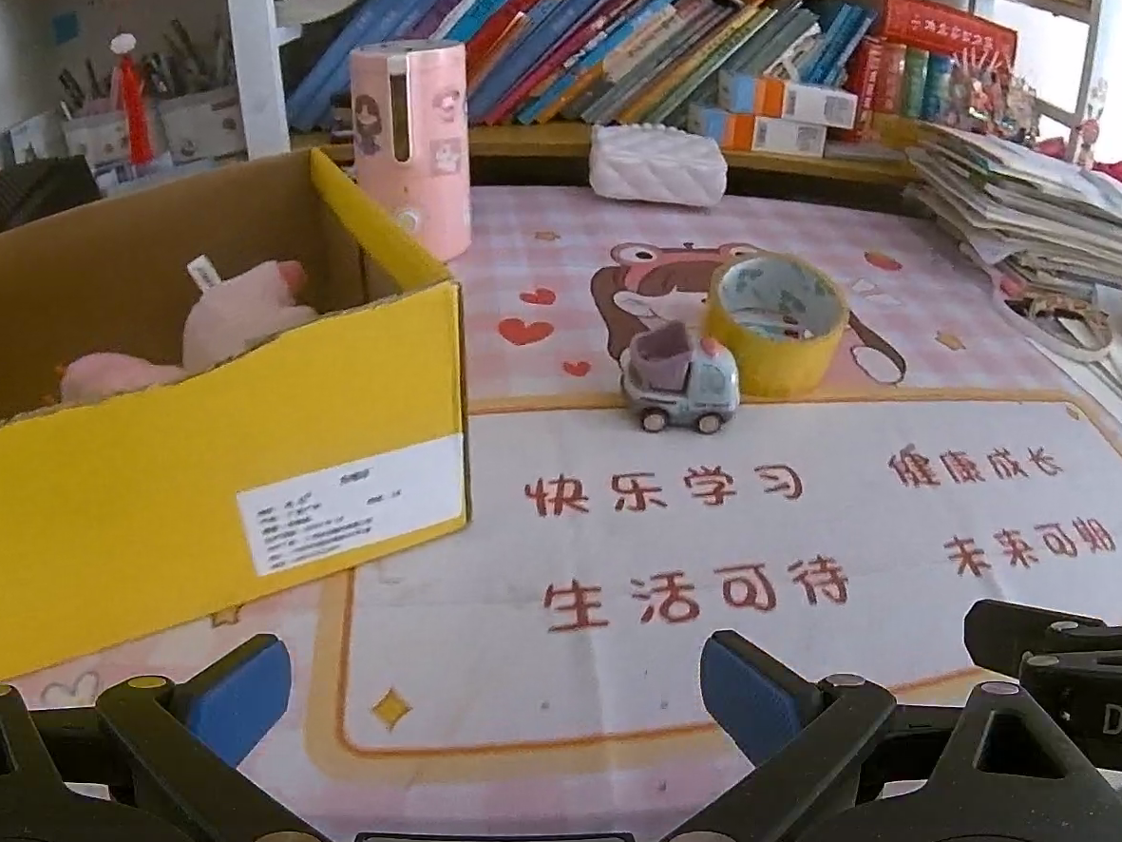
**From this vantage point, how far off is the yellow tape roll?
A) 41.9 cm
B) 22.2 cm**
A

**Which is closer to the camera if you compare the cardboard box at (x=32, y=533) and the small toy truck?
A) the small toy truck
B) the cardboard box**
B

**The small toy truck — how wide is it in reality?
A) 5.9 cm
B) 3.2 cm**
A

